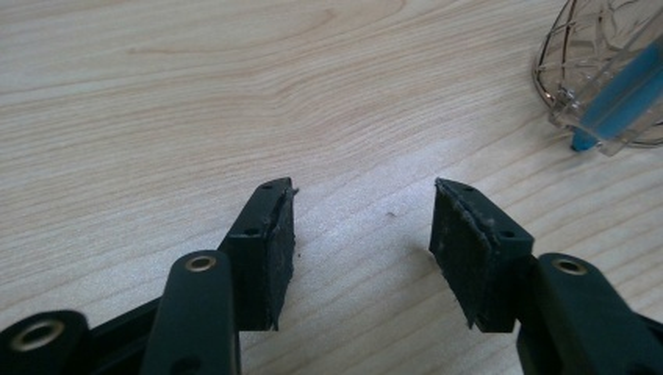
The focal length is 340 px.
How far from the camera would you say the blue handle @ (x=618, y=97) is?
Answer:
The blue handle @ (x=618, y=97) sits about 10.3 cm away.
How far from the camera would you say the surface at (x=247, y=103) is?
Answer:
The surface at (x=247, y=103) sits about 13.8 cm away.
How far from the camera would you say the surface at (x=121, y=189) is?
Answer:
The surface at (x=121, y=189) sits about 11.5 cm away.
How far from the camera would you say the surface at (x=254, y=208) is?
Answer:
The surface at (x=254, y=208) sits about 7.8 cm away.
